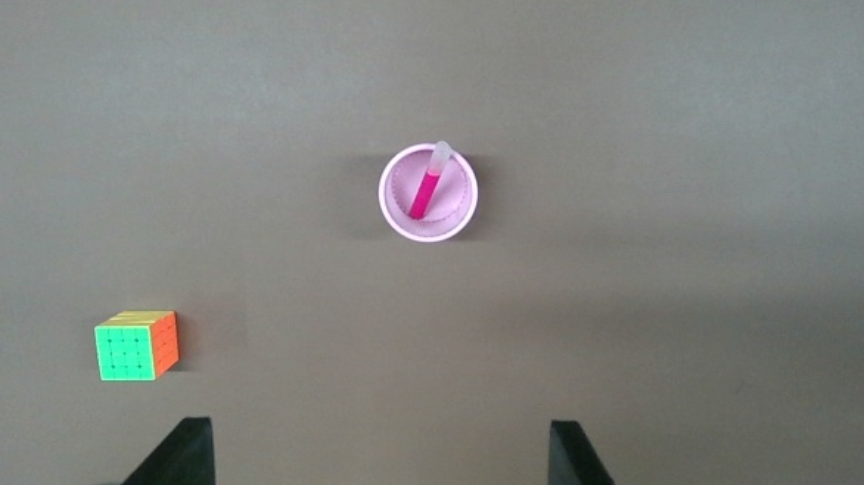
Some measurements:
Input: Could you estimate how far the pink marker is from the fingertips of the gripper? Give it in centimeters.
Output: approx. 37.0cm
